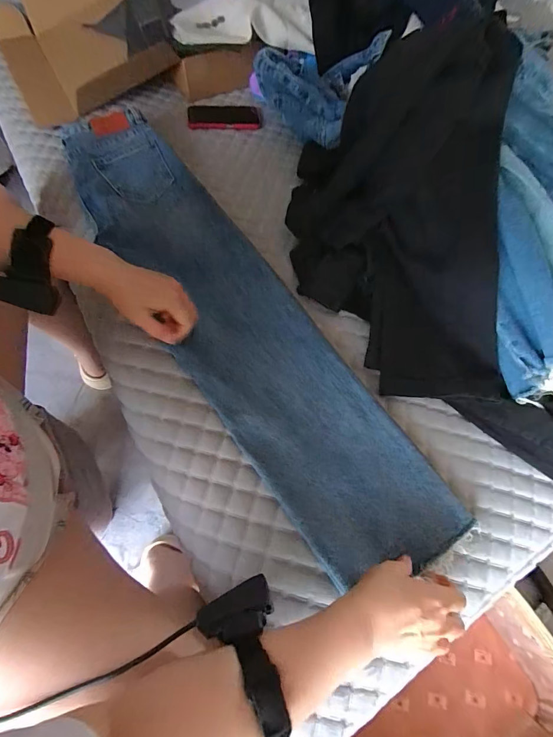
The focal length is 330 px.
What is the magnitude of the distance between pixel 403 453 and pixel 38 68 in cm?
124.0

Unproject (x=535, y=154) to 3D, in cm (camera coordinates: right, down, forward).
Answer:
(39.3, -32.6, 50.4)

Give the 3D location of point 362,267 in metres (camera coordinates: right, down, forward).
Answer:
(0.136, -0.159, 0.521)

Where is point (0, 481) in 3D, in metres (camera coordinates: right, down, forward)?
(-0.239, 0.098, 0.288)

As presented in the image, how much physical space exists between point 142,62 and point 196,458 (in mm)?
787

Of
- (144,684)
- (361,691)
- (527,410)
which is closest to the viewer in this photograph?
(144,684)

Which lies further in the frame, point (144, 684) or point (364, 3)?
point (364, 3)

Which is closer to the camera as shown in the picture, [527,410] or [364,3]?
[527,410]

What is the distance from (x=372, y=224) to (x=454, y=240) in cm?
12.0

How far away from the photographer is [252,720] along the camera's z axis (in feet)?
0.797

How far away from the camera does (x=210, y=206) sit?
2.026 ft

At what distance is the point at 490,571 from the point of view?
418 millimetres

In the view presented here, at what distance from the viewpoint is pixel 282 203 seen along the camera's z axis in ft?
2.131

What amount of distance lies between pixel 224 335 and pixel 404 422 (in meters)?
0.296

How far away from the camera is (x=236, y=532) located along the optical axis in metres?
0.405

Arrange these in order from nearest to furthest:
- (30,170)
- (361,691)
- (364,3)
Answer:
(361,691) < (30,170) < (364,3)

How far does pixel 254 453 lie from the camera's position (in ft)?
1.411

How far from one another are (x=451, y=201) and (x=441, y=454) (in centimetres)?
36.1

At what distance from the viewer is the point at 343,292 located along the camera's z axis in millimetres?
537

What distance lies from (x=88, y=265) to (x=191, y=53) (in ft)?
2.137

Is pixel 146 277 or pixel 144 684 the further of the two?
pixel 146 277

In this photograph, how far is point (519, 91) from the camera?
52.6 cm

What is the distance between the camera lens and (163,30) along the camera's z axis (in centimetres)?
71.0
